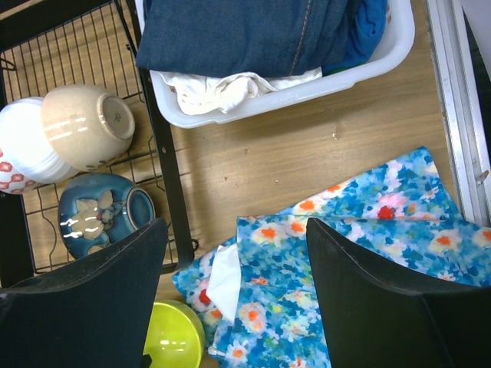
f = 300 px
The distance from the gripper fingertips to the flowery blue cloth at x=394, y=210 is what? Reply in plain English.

The Euclidean distance from the gripper fingertips to the flowery blue cloth at x=394, y=210 is 28.4 centimetres.

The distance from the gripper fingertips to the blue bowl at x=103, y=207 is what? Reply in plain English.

The Euclidean distance from the gripper fingertips to the blue bowl at x=103, y=207 is 24.4 centimetres.

